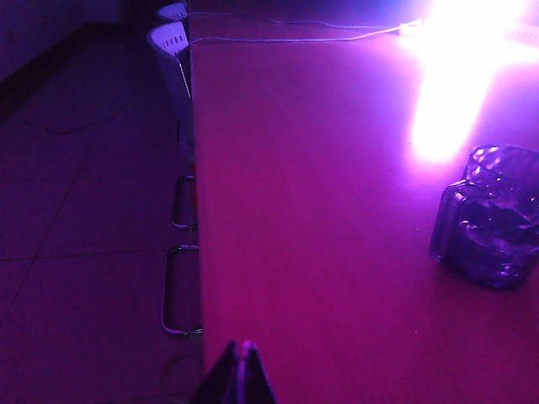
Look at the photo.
The approach depth from the fingertips to the cup is about 181 millimetres.
To reach the cup, the hand has to go right.
